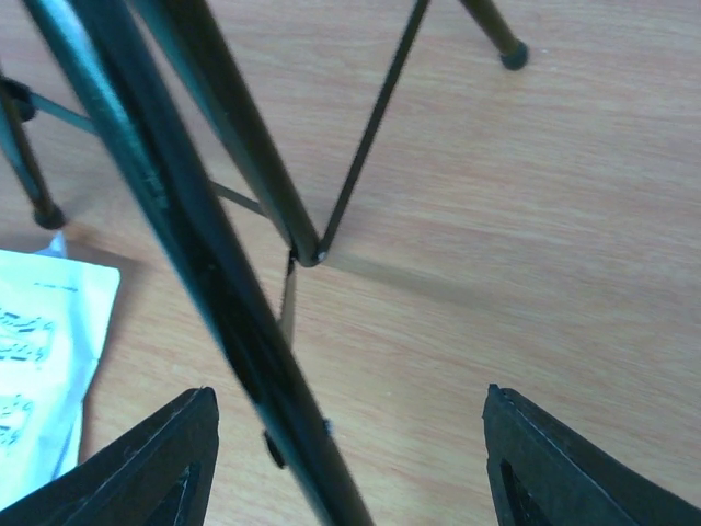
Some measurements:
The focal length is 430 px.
What's farther from the viewpoint: pixel (321,286) or pixel (590,400)?
Answer:
pixel (321,286)
How far are pixel (294,365) and pixel (588,57) from each other (cm)? Just the number.
Answer:
32.3
Order pixel (317,271) and pixel (288,493) by distance to the camera: which is closest?
Answer:
pixel (288,493)
What is the distance between pixel (321,286) and pixel (590,400), measured point to point (cm)? Just the number.
Answer:
15.4
Camera distance of pixel (294,365) (cm)? Just the number.
Answer:
9.6
